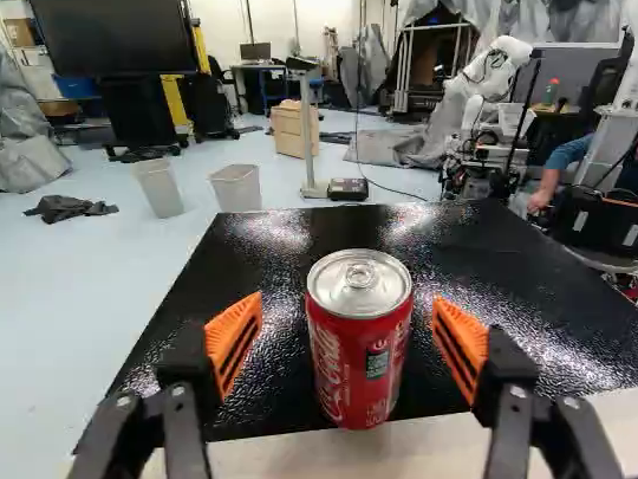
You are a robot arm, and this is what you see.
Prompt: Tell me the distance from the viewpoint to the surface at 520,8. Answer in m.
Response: Estimated at 2.569 meters.

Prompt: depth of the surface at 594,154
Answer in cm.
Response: 108.9 centimeters.

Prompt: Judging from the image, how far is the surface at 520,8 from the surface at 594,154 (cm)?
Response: It comes to 252.6 centimeters.

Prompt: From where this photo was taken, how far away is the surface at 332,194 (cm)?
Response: Roughly 243.0 centimeters from the viewpoint.

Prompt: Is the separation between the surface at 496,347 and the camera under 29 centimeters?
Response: Yes

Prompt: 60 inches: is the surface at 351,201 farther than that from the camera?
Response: Yes

